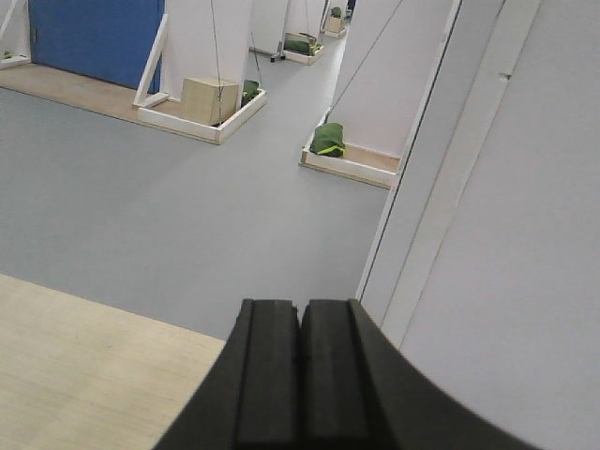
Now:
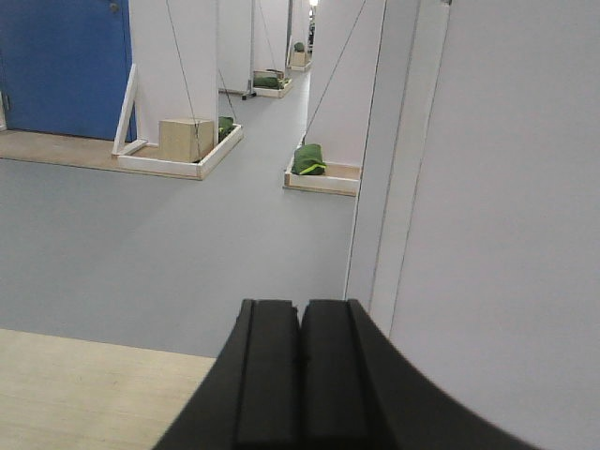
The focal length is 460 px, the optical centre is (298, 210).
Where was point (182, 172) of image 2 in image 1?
[200, 134]
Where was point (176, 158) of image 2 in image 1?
[196, 119]
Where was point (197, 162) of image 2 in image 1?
[216, 126]
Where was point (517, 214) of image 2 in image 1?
[539, 293]
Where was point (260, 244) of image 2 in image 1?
[268, 222]
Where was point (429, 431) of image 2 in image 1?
on the gripper
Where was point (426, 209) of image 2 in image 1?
[445, 272]
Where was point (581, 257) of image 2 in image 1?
[595, 344]
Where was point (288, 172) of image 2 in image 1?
[306, 150]
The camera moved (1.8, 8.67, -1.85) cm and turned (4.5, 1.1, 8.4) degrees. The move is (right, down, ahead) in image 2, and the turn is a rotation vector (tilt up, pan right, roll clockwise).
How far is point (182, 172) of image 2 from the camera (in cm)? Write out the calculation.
Same point in image 1: (200, 134)
Lens distortion: small
Without the rotation = (200, 134) rotated by (-4.5, -1.1, -8.4) degrees = (184, 186)
Shift in y = 186 − 172 = 14 px
Pixels from centre = 186 − 210 = -24 px
Depth = (focal length × move down − pixels from centre × move ahead) ÷ shift = (460 × 8.67 − (-24) × (-1.85)) ÷ 14 = (3988.2 − 44.4) ÷ 14 = 3943.8 ÷ 14 = 281.7 cm
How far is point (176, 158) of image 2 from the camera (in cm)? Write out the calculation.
Same point in image 1: (196, 119)
Lens distortion: small
Without the rotation = (196, 119) rotated by (-4.5, -1.1, -8.4) degrees = (178, 172)
Shift in y = 172 − 158 = 14 px
Pixels from centre = 172 − 210 = -38 px
Depth = (focal length × move down − pixels from centre × move ahead) ÷ shift = (460 × 8.67 − (-38) × (-1.85)) ÷ 14 = (3988.2 − 70.3) ÷ 14 = 3917.9 ÷ 14 = 279.9 cm
